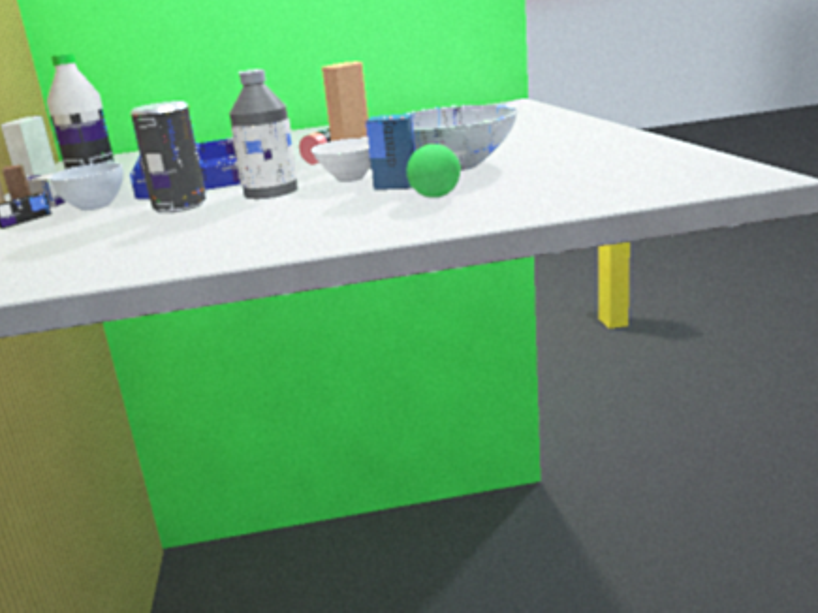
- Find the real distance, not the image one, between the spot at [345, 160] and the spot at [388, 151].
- 6.8 cm
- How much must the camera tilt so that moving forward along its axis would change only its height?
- 66°
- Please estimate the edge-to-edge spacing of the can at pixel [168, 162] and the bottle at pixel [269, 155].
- 4.4 cm
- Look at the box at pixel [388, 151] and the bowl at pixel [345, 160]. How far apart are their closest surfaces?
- 1.5 cm
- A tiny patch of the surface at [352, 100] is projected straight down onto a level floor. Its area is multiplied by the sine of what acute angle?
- 0°
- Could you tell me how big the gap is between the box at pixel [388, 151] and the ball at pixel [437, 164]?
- 2.2 cm
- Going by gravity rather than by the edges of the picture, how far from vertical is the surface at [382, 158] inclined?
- 0°
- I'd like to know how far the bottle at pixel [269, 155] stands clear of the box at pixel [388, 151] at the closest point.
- 10.2 cm
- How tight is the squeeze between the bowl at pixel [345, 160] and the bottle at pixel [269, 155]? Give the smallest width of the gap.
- 2.4 cm
